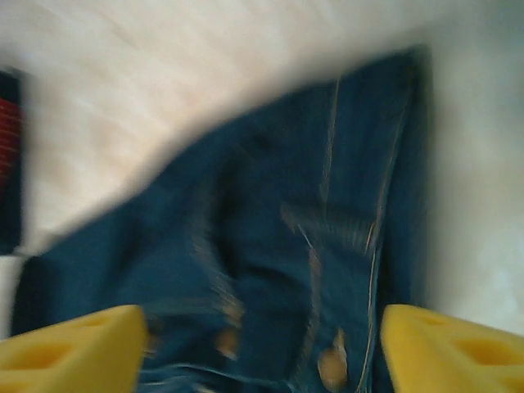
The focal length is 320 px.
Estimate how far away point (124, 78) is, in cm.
30.4
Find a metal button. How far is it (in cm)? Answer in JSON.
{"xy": [332, 364], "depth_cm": 17.3}
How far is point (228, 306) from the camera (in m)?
0.212
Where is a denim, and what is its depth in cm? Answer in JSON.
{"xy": [279, 232], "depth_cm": 20.0}
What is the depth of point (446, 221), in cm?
17.2
